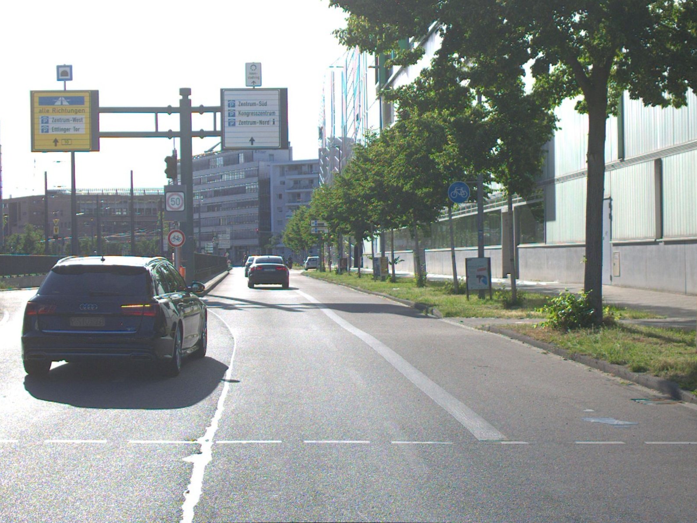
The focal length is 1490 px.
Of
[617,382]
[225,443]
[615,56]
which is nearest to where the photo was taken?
[225,443]

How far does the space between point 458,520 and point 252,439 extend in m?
3.87

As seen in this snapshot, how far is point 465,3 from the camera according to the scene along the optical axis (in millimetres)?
26478

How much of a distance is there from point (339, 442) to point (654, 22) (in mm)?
13049

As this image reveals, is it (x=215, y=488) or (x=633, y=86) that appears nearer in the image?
(x=215, y=488)

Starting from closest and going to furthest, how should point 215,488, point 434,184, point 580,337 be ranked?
point 215,488
point 580,337
point 434,184

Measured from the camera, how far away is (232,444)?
12393 millimetres

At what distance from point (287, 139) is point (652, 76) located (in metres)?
34.8

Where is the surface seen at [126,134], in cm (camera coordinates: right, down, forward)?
(-843, -479, 5656)

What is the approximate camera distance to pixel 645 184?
4382 cm

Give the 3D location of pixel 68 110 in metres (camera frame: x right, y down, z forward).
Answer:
(-10.53, -5.65, 55.97)

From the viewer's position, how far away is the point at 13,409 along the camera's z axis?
14516 mm

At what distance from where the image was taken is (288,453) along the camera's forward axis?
459 inches

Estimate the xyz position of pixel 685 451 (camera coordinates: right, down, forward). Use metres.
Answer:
(2.73, 1.53, 12.16)

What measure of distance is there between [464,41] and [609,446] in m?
14.0

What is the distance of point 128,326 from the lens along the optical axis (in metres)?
16.4

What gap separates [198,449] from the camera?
11922 mm

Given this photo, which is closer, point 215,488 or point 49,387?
point 215,488

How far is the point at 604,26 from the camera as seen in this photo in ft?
71.0

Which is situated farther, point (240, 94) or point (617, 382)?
point (240, 94)

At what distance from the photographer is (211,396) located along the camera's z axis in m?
16.2

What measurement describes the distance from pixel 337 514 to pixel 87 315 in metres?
8.02

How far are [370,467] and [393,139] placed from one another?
54.4 m
